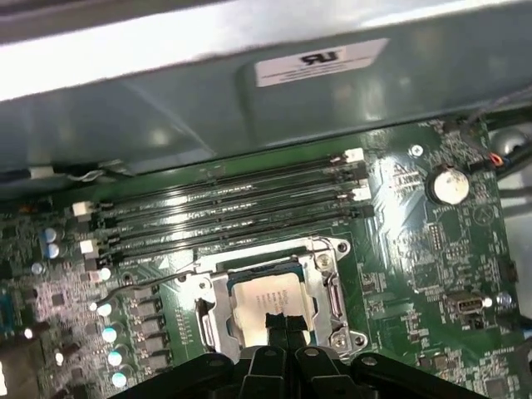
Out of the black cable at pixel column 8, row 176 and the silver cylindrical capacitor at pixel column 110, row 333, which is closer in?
the black cable
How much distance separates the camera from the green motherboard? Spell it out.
nineteen centimetres
